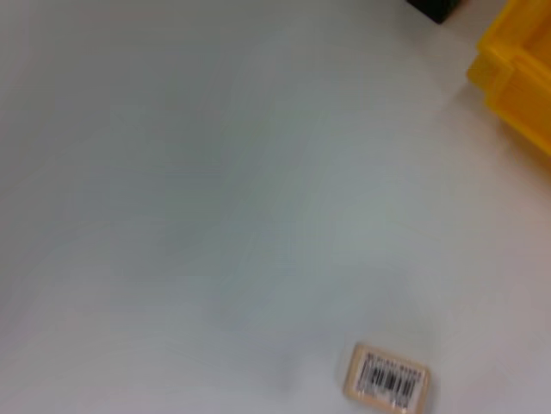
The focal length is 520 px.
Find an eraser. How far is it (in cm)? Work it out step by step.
Location: (385, 376)
Opposite edges: (348, 368), (426, 395)
Size in pixels = √((426 - 348)² + (395 - 368)²) = 83 px
Physical size ≈ 3.4 cm
Distance = focal length · physical size / size in pixels = 520 · 3.4 / 83 = 21.3 cm
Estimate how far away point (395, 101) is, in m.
0.26
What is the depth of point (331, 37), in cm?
27.0
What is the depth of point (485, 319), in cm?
23.7
